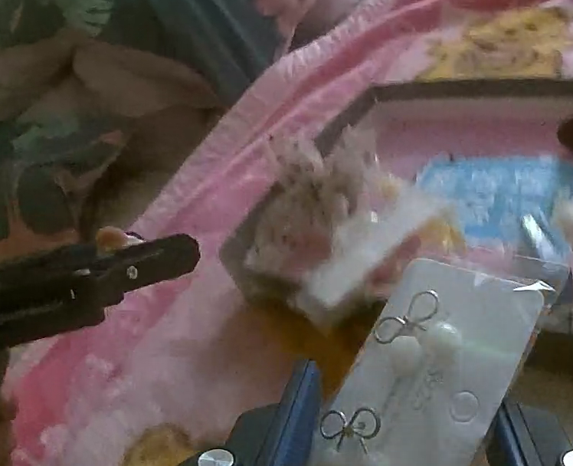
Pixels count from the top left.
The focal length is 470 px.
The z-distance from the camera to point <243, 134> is 53.4 centimetres.
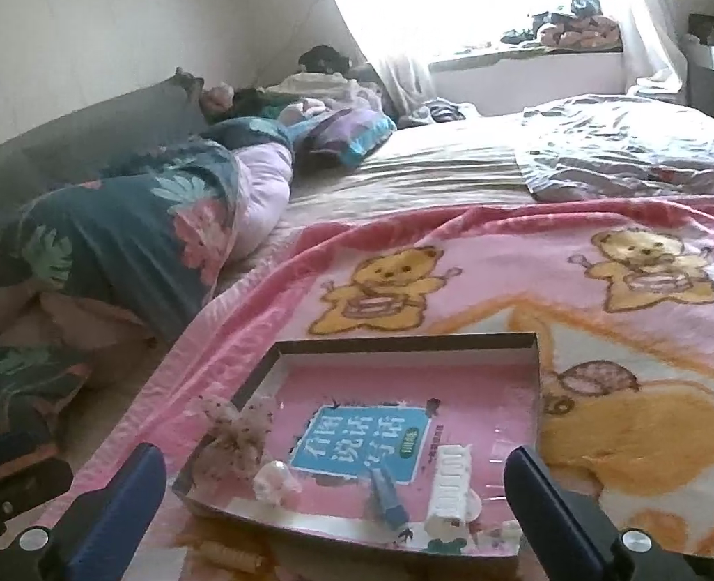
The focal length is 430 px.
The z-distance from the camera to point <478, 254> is 61.5 centimetres.
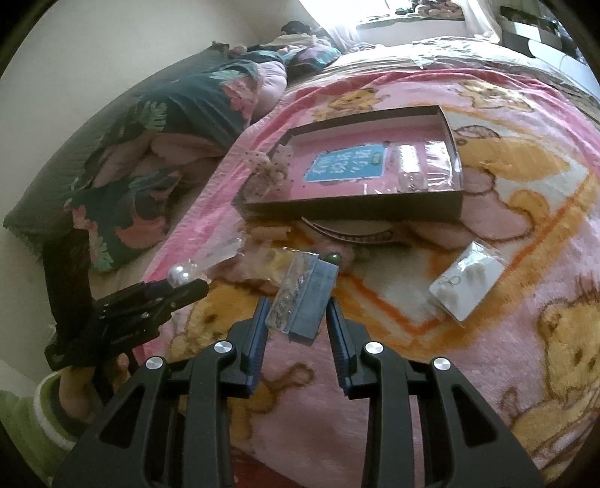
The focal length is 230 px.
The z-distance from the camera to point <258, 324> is 9.7 centimetres.
